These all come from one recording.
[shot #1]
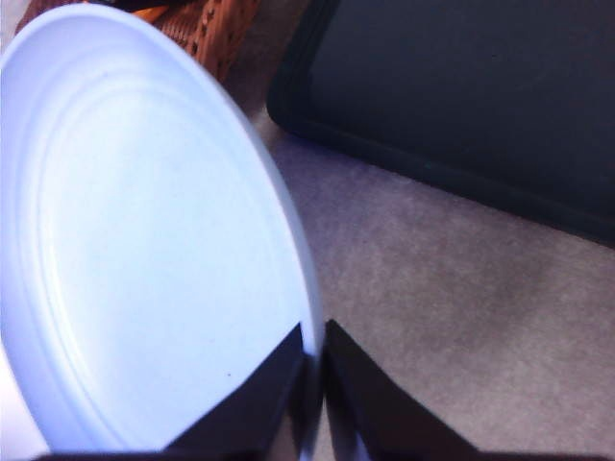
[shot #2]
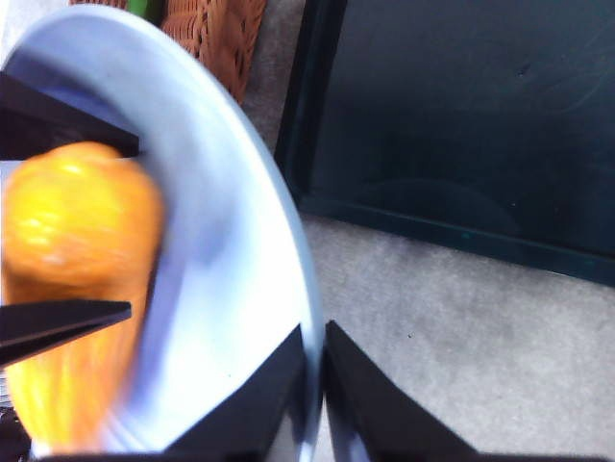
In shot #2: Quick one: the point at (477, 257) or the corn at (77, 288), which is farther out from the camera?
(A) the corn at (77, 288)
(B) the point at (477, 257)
B
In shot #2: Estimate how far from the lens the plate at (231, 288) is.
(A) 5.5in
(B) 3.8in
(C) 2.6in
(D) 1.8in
A
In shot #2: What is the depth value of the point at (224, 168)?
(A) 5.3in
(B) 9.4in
A
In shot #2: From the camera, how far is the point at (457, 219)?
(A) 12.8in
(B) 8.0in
B
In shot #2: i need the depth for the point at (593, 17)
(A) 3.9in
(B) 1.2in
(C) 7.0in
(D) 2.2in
C
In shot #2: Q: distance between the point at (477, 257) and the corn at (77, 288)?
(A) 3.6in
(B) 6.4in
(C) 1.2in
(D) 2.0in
B
